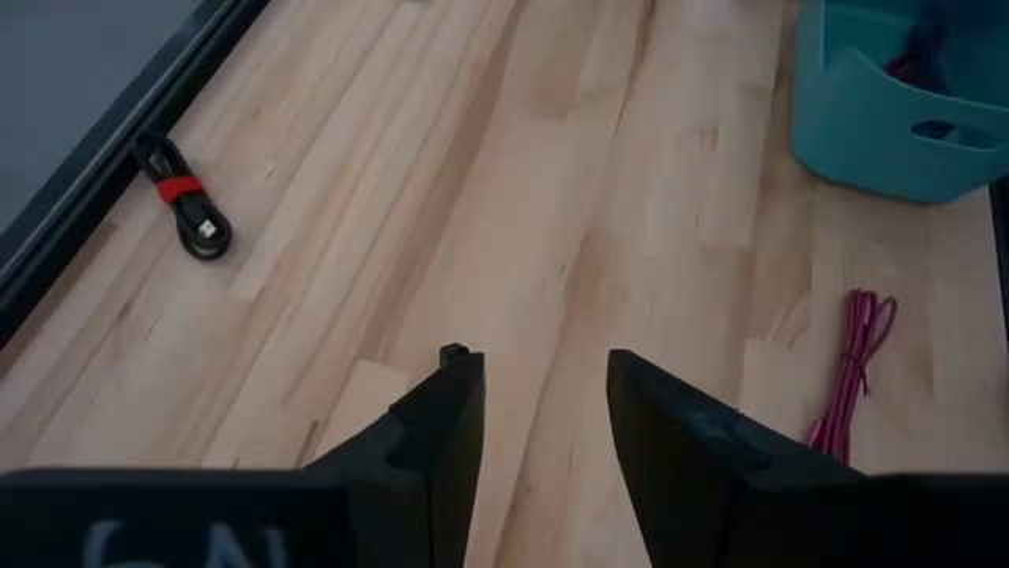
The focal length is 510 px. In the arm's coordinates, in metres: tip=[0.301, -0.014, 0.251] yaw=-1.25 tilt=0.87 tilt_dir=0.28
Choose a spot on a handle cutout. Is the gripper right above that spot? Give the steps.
Handle cutout: at (954, 133)
Where the gripper would land: (509, 512)
Error right in the picture ≈ 0.329 m
Error up in the picture ≈ 0.248 m
Picture right, in the arm's axes = (cos(yaw), sin(yaw)) = (cos(-1.25), sin(-1.25)) = (0.315, -0.949)
Picture up, in the arm's axes = (-sin(yaw), cos(yaw)) = (0.949, 0.315)
Move = error right × picture right + error up × picture up = 0.329 × (0.315, -0.949) + 0.248 × (0.949, 0.315) = (0.339, -0.234) m
Target = tip + move = (0.301, -0.014) + (0.339, -0.234) = (0.640, -0.248) m
Distance to move = √(0.339² + (-0.234)²) = 0.412 m
Lined up (within 0.02 m)? 0.412 ≥ 0.02, so no
